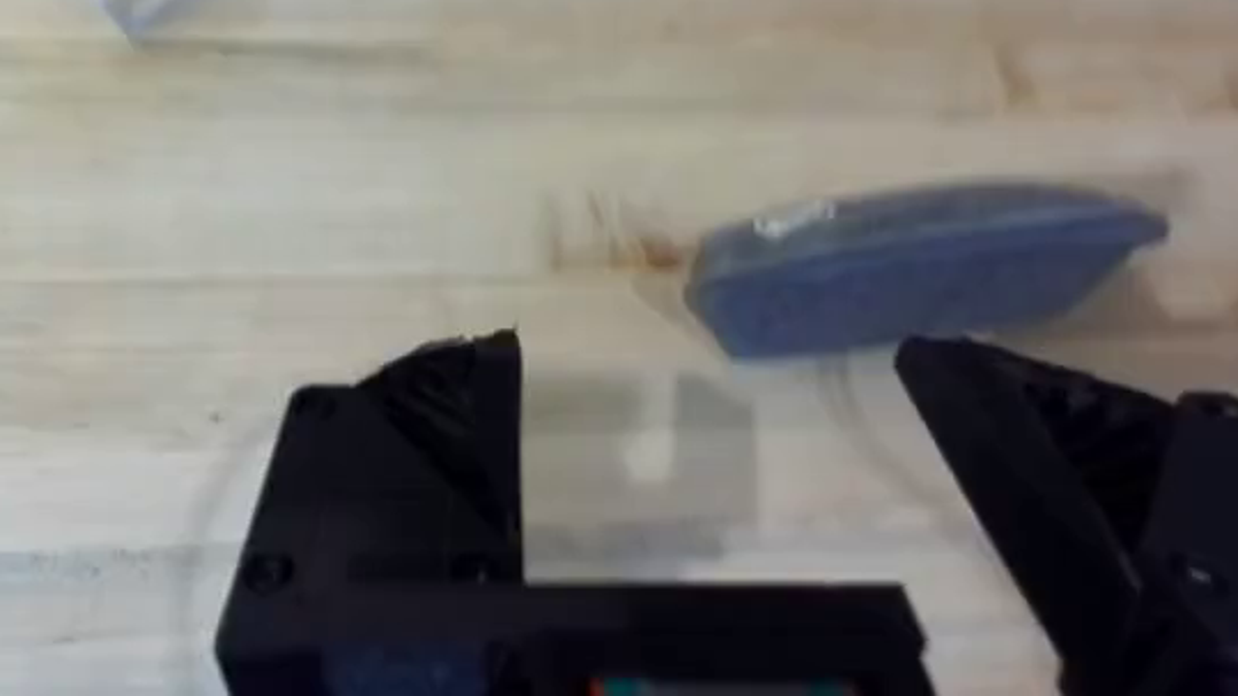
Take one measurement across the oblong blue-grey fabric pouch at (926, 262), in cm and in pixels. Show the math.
Actual size ≈ 23.7 cm
Endpoints: (685, 297), (1167, 228)
Size in pixels = √((1167 − 685)² + (297 − 228)²) = 487 px
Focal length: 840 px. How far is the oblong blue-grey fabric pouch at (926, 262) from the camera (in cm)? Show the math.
Depth = focal length × actual size / size in pixels = 840 × 23.7 / 487 = 40.9 cm
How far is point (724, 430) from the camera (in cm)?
45.5
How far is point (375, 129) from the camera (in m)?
0.469
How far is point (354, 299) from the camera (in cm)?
45.0
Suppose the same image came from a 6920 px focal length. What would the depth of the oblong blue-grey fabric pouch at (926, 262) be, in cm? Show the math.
Depth = focal length × actual size / size in pixels = 6920 × 23.7 / 487 = 336.8 cm
